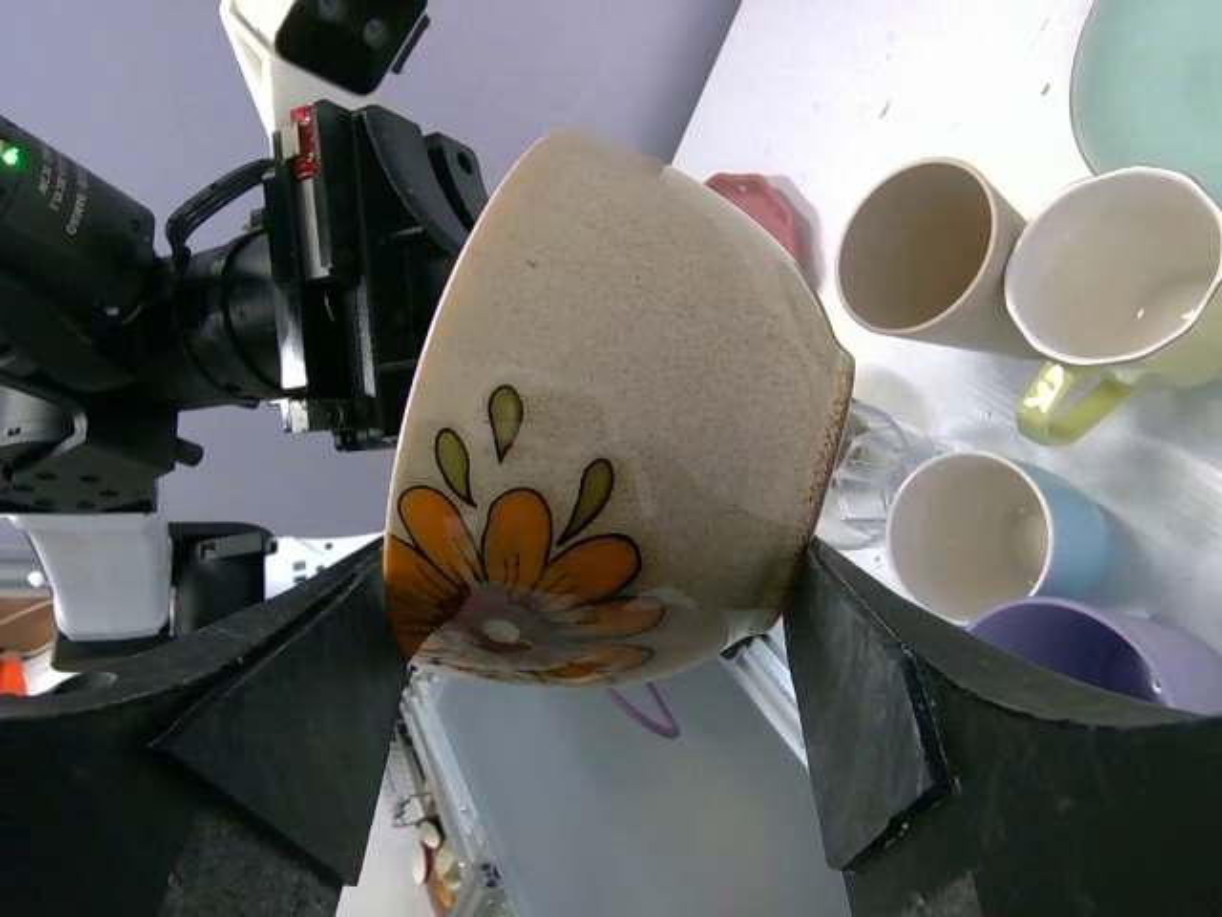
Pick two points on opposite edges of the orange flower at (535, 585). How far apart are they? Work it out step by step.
Real span ~ 3.8 cm
Opposite edges: (385, 580), (622, 588)
Apparent span = sqrt((622 - 385)**2 + (588 - 580)**2) = 237 px
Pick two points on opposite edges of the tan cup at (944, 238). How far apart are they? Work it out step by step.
Real span ~ 8.5 cm
Opposite edges: (930, 342), (956, 160)
Apparent span = sqrt((956 - 930)**2 + (342 - 160)**2) = 184 px
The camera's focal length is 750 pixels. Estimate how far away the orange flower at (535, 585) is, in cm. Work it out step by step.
Depth = focal length * real span / apparent span = 750 * 3.8 / 237 = 12.0 cm
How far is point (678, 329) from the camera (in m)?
0.113
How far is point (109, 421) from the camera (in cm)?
27.3
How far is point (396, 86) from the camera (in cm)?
61.4
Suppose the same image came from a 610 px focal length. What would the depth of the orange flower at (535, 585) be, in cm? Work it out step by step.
Depth = focal length * real span / apparent span = 610 * 3.8 / 237 = 9.8 cm
